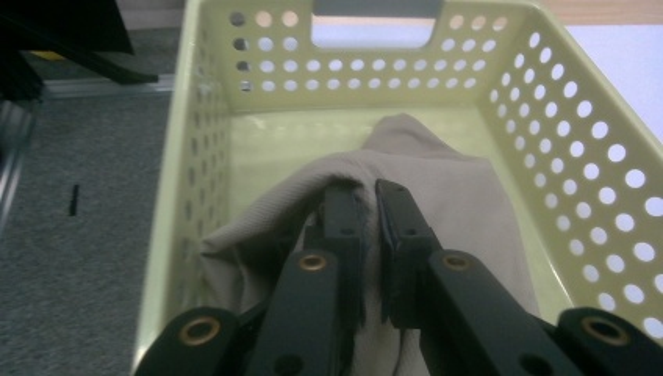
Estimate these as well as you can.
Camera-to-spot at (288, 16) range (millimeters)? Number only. 195
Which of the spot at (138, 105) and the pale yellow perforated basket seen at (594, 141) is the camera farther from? spot at (138, 105)
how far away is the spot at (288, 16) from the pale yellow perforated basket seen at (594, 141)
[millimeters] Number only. 179
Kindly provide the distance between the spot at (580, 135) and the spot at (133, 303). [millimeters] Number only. 898
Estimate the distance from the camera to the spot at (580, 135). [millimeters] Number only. 183
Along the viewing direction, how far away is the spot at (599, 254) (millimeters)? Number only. 174
